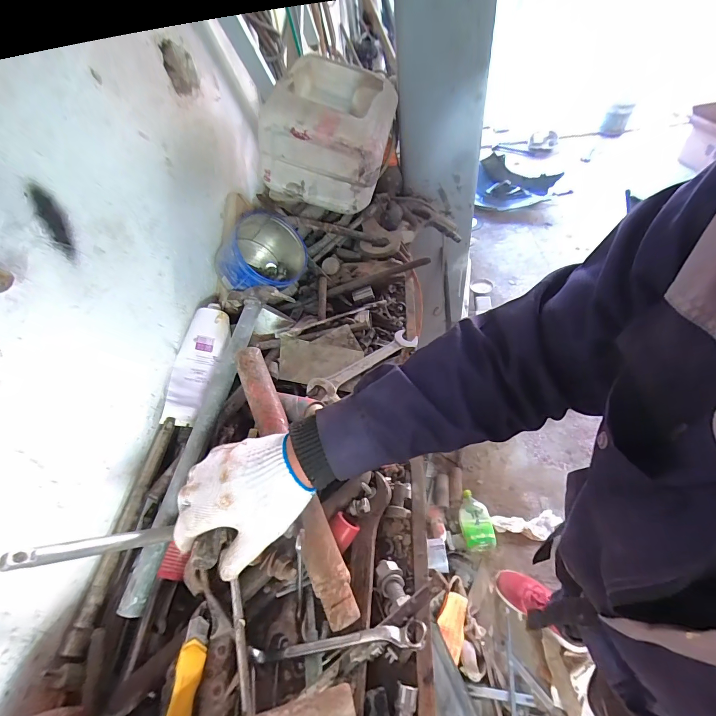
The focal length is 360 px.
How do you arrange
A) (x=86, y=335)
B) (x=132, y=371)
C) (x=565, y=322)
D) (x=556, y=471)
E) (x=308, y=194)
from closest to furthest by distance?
(x=565, y=322)
(x=86, y=335)
(x=132, y=371)
(x=308, y=194)
(x=556, y=471)

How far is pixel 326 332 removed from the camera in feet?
2.008

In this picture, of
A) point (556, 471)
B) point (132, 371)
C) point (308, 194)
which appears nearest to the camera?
point (132, 371)

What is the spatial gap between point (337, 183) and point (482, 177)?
2288mm

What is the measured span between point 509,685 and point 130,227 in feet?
4.766

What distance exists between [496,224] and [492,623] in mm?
2210

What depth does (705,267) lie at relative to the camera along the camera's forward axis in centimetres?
21.6

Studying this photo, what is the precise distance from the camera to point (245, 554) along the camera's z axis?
0.369 m

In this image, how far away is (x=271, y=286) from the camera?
1.929 ft

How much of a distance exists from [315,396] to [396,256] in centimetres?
34.8

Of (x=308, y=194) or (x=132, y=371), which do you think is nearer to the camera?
(x=132, y=371)

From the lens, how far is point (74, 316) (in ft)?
1.266

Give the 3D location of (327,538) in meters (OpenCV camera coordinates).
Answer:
(-0.034, 0.202, 0.401)

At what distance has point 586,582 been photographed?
34.6 cm

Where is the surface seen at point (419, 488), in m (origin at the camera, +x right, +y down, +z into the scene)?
(0.084, 0.177, 0.484)

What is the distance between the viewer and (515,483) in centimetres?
140.4

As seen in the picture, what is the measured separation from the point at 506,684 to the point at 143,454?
48.30 inches

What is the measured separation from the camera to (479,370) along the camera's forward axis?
1.131ft

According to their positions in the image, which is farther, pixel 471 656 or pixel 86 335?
pixel 471 656

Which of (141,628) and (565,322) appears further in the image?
(141,628)

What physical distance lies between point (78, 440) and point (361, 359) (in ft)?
1.262

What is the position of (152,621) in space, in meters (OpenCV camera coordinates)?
(-0.236, 0.303, 0.411)

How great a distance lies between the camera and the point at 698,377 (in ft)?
0.769
